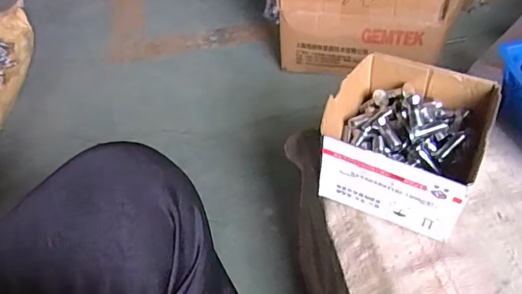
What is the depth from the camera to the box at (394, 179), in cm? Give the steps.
Opposite edges: (427, 64), (378, 218)
Real span across the view ≈ 15.8 cm
Apparent span = √((427 − 378)² + (218 − 64)²) = 162 px
Focal length ≈ 470 px
Depth = focal length × real span ÷ apparent span = 470 × 15.8 ÷ 162 = 45.8 cm
